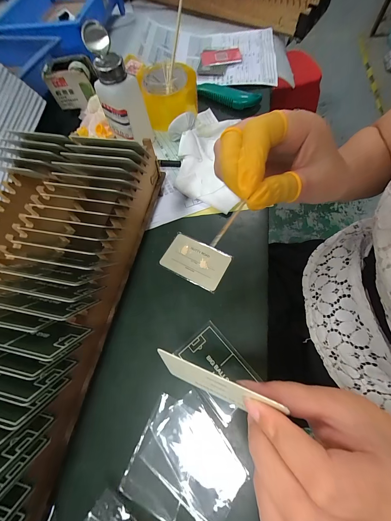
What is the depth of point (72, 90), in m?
0.40
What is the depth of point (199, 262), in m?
0.30
